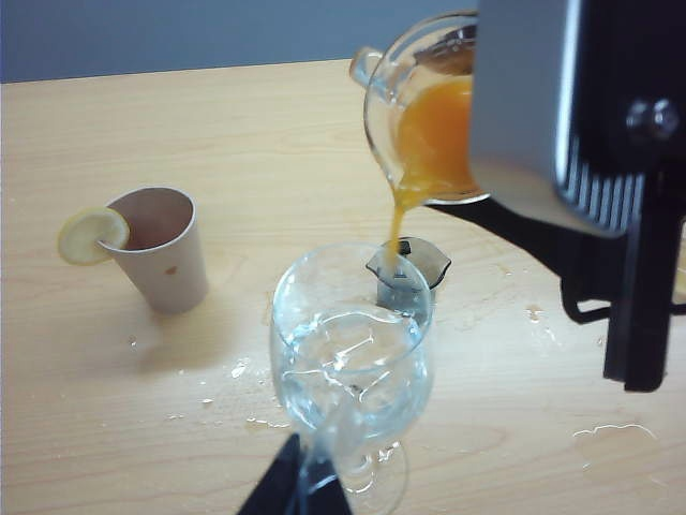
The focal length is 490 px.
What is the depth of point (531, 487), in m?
0.34
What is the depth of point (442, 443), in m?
0.36
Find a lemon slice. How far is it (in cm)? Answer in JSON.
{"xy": [91, 225], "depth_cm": 35.7}
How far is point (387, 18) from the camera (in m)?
0.70
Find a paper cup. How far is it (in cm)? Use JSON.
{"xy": [161, 258], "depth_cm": 37.0}
